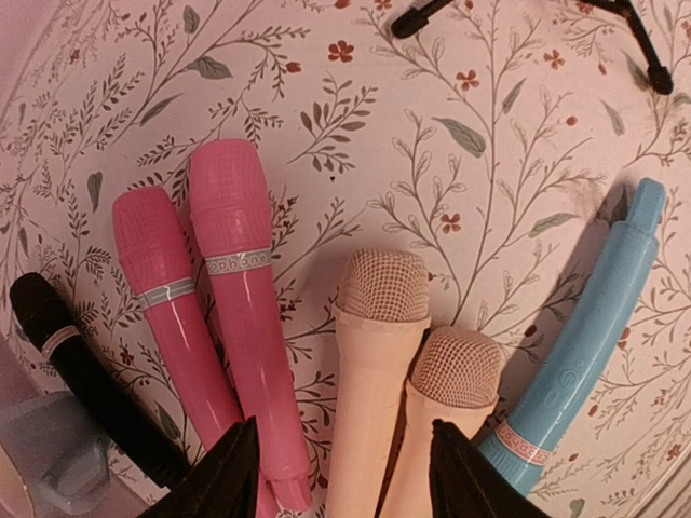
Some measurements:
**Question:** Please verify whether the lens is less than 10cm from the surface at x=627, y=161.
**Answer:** no

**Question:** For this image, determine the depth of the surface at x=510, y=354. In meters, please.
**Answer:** 0.196m

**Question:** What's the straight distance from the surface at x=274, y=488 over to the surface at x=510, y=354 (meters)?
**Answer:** 0.165m

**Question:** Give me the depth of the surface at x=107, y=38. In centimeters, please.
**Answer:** 23.7cm

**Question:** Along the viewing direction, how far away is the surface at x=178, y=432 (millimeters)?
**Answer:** 237mm

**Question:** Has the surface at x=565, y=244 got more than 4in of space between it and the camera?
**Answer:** yes

